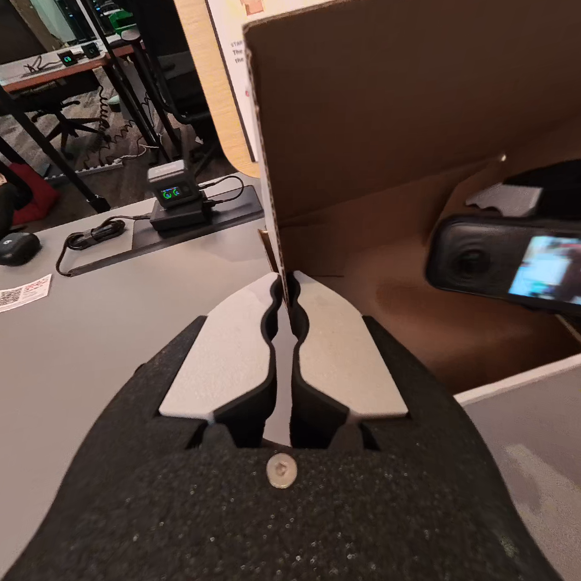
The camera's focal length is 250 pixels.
What is the true 3D distance from the box lid at (409,106) to the black mouse at (14,248)?
Answer:
66.8 centimeters
What is the true 3D distance from the small printed card at (21,294) to the grey table at (98,335)?
Answer:
21.3 centimeters
What is the true 3D distance from point (77,294) to point (504,414)?
Answer:
60.4 centimeters
